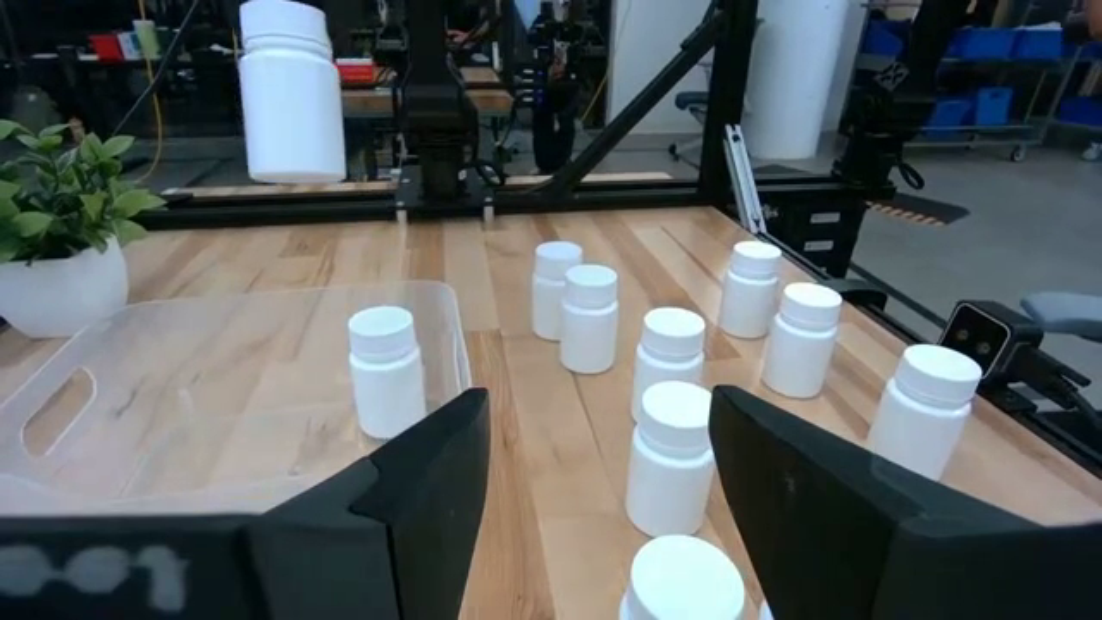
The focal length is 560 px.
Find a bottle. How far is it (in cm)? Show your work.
Location: (804, 321)
Endpoints: (787, 394), (816, 284)
Size in pixels = sqrt((816 - 787)**2 + (394 - 284)**2) = 114 px
Real size ~ 7.6 cm
Depth = focal length * real size / size in pixels = 560 * 7.6 / 114 = 37.3 cm
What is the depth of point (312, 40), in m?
0.230
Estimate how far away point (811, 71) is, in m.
4.105
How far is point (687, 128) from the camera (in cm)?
489.7
